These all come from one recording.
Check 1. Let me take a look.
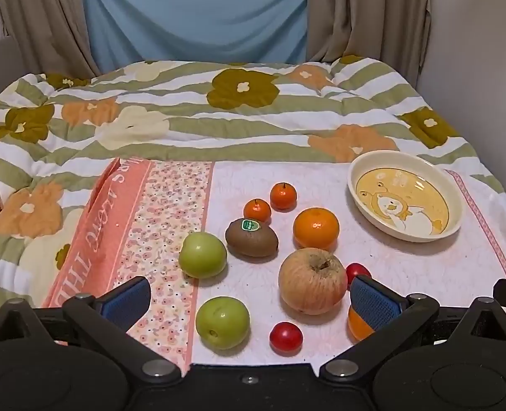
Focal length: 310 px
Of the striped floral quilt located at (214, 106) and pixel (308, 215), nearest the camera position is pixel (308, 215).
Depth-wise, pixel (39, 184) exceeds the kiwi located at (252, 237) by 42.2 centimetres.
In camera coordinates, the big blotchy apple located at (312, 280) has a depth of 29.1 centimetres.
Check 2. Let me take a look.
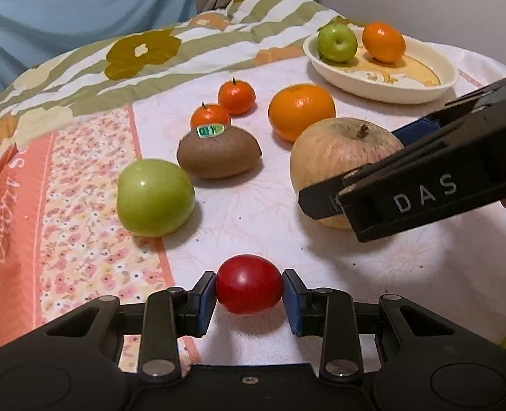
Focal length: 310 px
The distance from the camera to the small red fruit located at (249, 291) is 13.5 centimetres.
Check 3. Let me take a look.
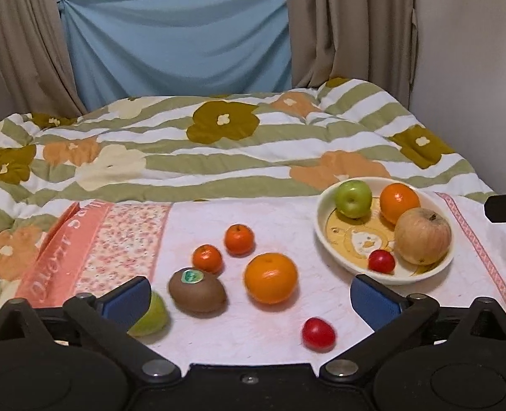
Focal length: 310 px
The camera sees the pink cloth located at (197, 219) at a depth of 45.1 centimetres.
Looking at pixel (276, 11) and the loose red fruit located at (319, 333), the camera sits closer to the loose red fruit located at (319, 333).
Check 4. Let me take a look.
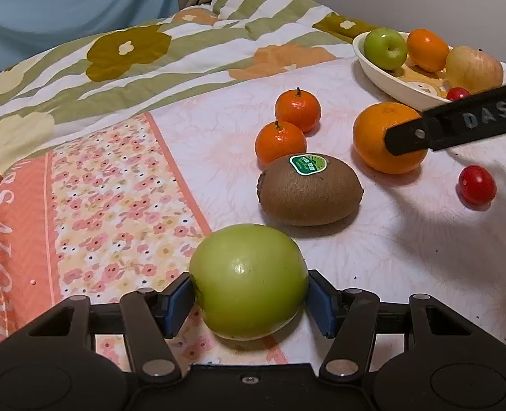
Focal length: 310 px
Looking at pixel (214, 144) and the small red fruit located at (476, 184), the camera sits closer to the small red fruit located at (476, 184).
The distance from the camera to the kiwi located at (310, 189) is 16.9 centimetres.
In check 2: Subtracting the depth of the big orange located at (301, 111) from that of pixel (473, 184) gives -17.2 centimetres.
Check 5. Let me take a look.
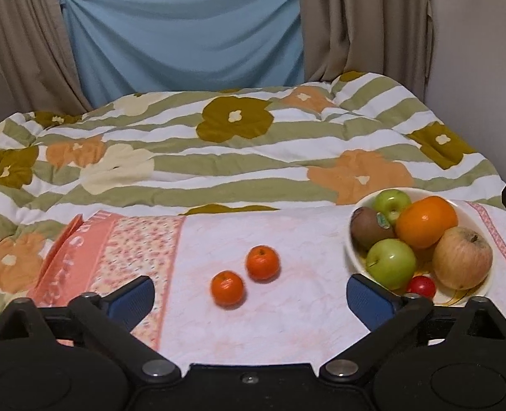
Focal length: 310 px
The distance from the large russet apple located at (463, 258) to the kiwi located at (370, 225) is 11.2 centimetres.
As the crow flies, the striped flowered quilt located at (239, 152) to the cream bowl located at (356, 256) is 62.3 centimetres.
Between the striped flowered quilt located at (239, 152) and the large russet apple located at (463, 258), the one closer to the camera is the large russet apple.
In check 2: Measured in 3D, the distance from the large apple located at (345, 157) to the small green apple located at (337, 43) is 26.2 centimetres.
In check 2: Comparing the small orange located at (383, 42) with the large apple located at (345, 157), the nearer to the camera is the large apple.
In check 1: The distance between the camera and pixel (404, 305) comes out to 9.6 centimetres.
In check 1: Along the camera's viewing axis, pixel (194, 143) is 90.2 centimetres out.
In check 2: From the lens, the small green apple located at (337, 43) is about 34.0 centimetres away.
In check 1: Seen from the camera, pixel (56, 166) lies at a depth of 84.9 centimetres.
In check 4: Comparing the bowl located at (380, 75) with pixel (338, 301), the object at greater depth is the bowl located at (380, 75).
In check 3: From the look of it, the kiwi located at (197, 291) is 31.1 centimetres from the camera.
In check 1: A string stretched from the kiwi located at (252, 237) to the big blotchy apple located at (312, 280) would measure 10.3 centimetres.
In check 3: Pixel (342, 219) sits 42.6 centimetres from the camera.
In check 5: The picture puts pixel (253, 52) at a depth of 140.8 centimetres.
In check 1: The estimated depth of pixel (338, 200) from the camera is 46.1 centimetres.
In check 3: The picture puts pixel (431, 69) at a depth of 117.7 centimetres.
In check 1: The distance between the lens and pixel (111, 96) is 109.6 centimetres.
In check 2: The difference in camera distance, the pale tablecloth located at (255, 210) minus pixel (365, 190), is 13.0 centimetres.
